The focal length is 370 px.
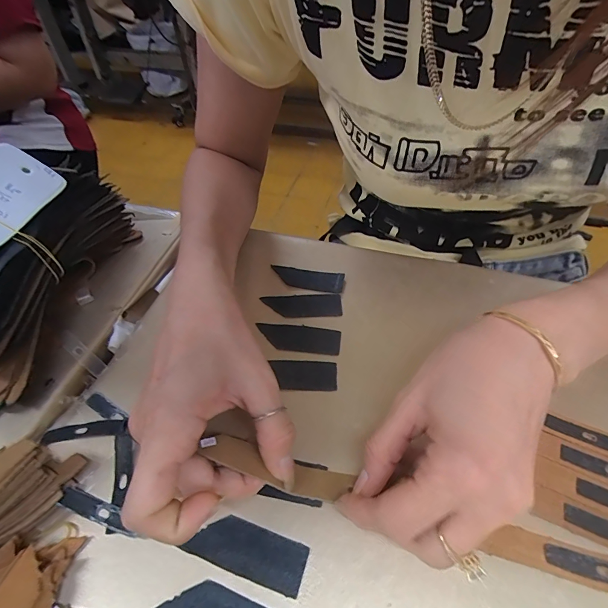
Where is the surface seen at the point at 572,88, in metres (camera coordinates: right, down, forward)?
(0.137, -0.110, 0.189)

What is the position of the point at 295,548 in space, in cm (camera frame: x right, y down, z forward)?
(-0.4, 12.7, 19.2)

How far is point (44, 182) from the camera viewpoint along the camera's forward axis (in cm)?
28.4

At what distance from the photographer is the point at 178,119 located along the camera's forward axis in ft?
7.28

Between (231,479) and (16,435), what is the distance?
0.493ft

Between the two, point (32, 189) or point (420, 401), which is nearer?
point (420, 401)

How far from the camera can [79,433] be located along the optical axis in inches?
9.25

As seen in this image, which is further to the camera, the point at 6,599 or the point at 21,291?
the point at 21,291

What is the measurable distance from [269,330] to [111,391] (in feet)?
0.39

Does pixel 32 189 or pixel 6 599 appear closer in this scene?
pixel 6 599

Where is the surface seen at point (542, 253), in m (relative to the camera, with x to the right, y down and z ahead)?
(0.234, -0.050, 0.362)

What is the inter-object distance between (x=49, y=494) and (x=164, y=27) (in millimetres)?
2487

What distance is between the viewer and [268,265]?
33.6 cm

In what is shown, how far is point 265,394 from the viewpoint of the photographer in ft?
0.65

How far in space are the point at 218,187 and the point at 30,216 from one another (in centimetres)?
13.6

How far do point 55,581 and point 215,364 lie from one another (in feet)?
0.43

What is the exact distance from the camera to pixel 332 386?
0.26m

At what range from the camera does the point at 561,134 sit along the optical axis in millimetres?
207

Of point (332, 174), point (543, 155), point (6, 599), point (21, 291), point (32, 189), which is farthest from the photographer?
point (332, 174)

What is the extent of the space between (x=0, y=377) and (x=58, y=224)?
0.392ft

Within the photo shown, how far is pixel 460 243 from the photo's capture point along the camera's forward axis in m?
0.34

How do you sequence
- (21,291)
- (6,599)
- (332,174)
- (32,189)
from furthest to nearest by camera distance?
(332,174)
(32,189)
(21,291)
(6,599)

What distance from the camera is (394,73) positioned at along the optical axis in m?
0.21
